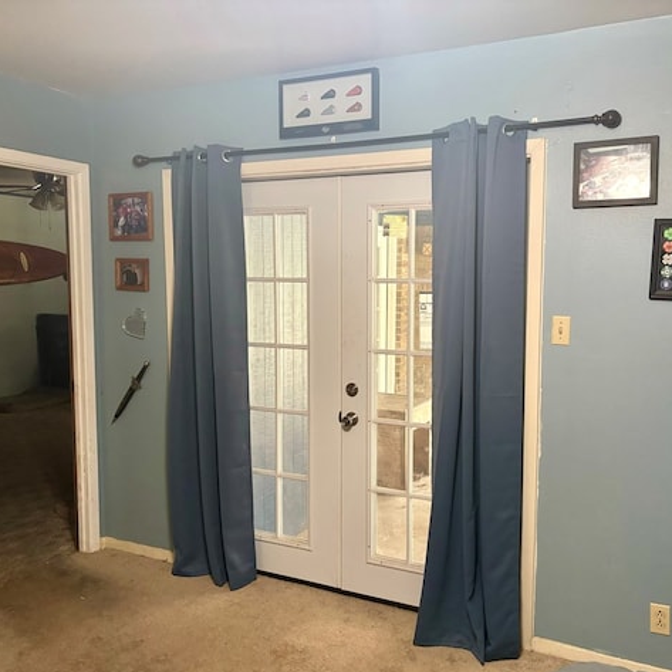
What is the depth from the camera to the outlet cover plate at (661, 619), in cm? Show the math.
Opposite edges: (660, 603), (660, 635)
True size across the line of sight ~ 11.7 cm
Size in pixels = 635 - 603 = 32 px
Focal length ~ 650 px
Depth = focal length * true size / size in pixels = 650 * 11.7 / 32 = 237.7 cm
